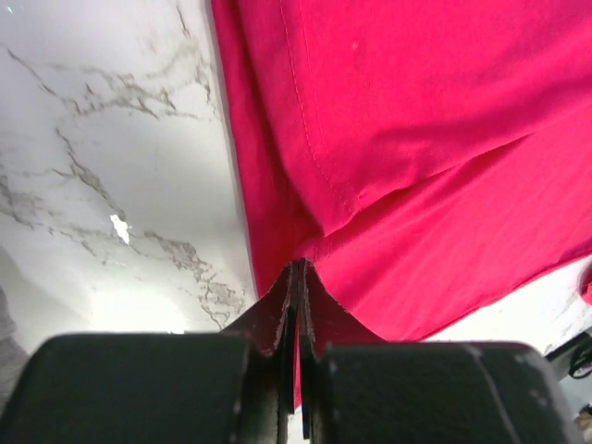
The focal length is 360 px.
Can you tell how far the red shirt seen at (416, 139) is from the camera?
16.3 cm
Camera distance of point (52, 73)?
10.1 cm
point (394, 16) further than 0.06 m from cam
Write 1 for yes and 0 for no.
1
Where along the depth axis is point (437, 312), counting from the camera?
27.4 cm
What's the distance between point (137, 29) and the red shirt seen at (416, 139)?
11.7 cm
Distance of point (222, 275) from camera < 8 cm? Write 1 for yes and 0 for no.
0
